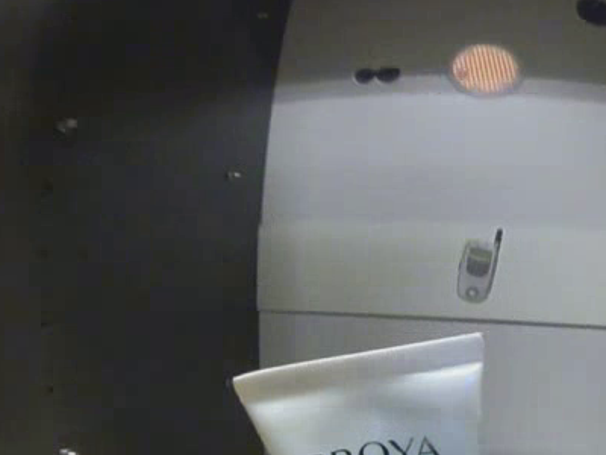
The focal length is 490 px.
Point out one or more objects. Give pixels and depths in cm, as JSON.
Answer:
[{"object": "open cabinet", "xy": [84, 302], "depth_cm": 21.4}, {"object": "light back panel", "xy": [493, 181], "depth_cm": 33.6}, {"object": "small metal fitting", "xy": [479, 266], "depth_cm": 32.5}]

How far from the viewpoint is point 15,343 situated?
0.563 feet

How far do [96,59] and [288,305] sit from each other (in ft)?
0.81

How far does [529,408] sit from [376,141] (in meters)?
0.26

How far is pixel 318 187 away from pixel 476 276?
0.464ft

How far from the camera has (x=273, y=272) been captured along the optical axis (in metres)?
0.38

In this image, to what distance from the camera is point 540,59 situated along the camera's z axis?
13.51 inches

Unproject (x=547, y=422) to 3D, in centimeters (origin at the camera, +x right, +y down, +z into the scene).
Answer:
(17.2, 15.5, 28.8)

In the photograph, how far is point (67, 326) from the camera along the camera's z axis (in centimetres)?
20.1

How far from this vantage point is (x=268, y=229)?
382 millimetres

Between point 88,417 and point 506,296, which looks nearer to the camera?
point 88,417

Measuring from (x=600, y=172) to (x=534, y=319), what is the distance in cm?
13.8

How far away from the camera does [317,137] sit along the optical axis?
1.271ft

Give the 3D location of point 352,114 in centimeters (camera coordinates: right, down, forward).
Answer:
(3.4, -10.5, 38.3)

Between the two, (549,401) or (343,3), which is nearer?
(549,401)

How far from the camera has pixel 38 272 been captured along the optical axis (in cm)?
18.9

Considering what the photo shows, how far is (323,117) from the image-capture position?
1.279 feet
